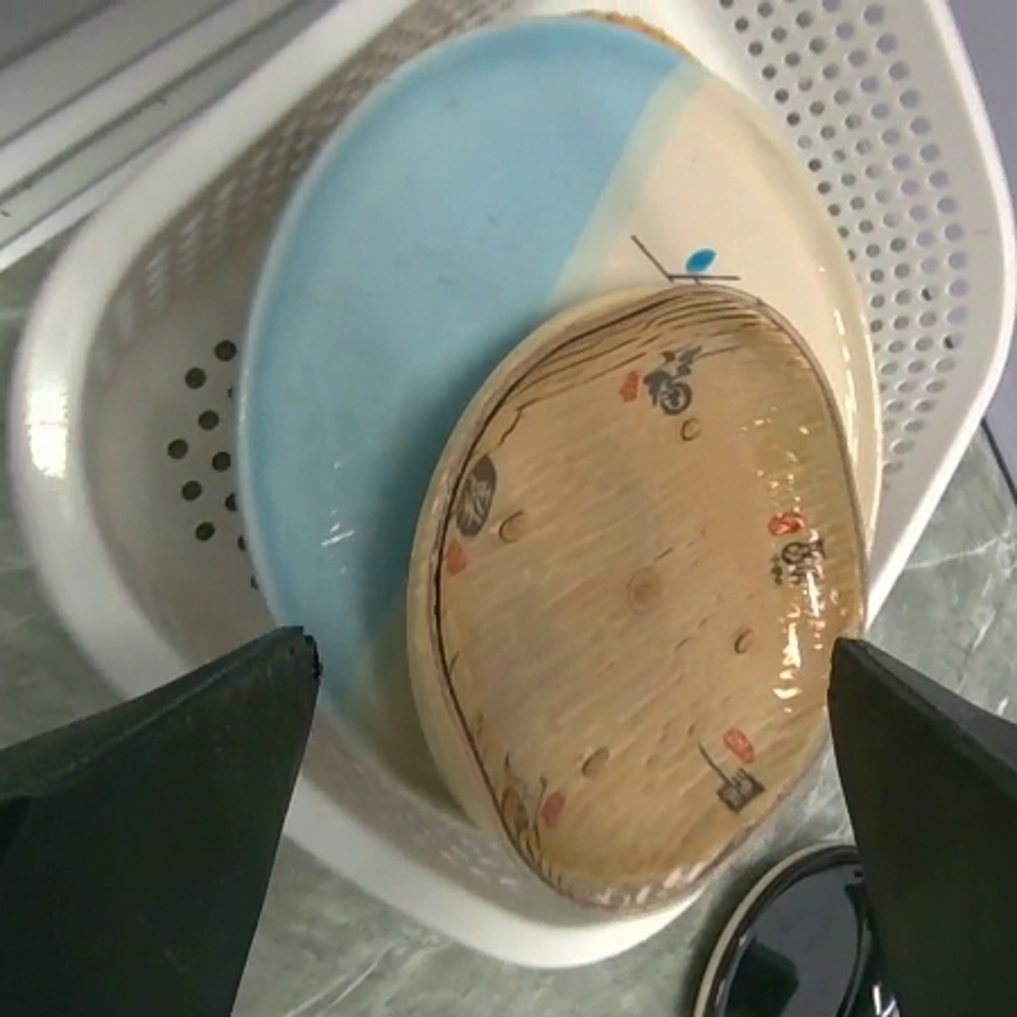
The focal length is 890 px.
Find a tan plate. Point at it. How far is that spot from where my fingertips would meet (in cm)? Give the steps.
Where the fingertips would meet: pixel (571, 653), depth ≈ 14.9 cm
Tan plate: pixel (638, 570), depth ≈ 23.1 cm
Ahead = object depth - fingertip depth = 23.1 - 14.9 = 8.2 cm
Right of the fingertips ≈ 1.4 cm
Down from the fingertips ≈ -1.2 cm
Total distance = √(ahead² + right² + down²) = √(8.2² + 1.4² + (-1.2)²) = 8.4 cm
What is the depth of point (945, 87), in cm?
34.1
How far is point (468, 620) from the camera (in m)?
0.197
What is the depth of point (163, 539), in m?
0.249
